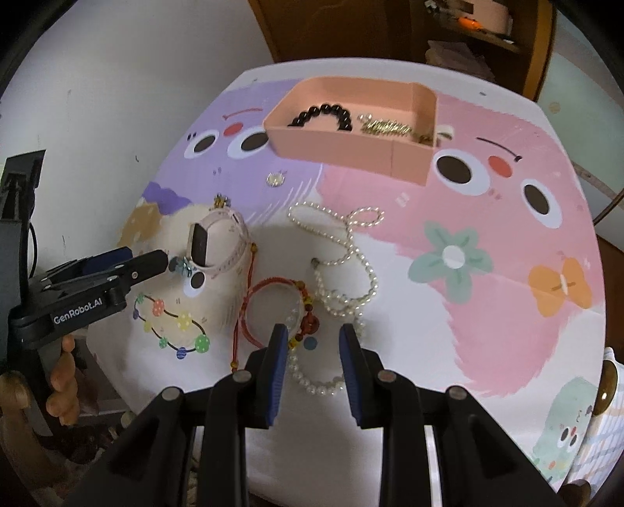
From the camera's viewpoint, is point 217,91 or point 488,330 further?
point 217,91

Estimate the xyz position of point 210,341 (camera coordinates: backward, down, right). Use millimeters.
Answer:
(-191, 64, -90)

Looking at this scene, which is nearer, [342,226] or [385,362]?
[385,362]

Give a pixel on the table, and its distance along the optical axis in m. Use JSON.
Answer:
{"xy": [488, 319], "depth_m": 0.149}

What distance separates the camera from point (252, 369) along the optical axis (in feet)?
0.278

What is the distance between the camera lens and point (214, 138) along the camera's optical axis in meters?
0.307

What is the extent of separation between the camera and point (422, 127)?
0.224 metres

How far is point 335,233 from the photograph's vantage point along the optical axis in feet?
0.666

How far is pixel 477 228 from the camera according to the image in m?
0.177

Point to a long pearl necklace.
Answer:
[351,249]

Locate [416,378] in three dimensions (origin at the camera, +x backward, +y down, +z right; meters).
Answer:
(-0.147, 0.079, 0.075)

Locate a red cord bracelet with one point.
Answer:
[273,308]

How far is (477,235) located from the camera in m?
0.174

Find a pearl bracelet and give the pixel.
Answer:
(310, 384)

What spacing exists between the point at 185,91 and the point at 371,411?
44.60 inches

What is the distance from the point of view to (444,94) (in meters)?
0.252

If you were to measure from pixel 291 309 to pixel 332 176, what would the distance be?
136 millimetres

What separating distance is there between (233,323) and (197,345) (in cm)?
4.3

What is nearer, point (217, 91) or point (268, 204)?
point (268, 204)

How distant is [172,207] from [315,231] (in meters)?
0.202

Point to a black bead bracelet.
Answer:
(323, 115)

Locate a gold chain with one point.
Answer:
(383, 126)

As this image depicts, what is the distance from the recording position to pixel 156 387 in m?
0.184
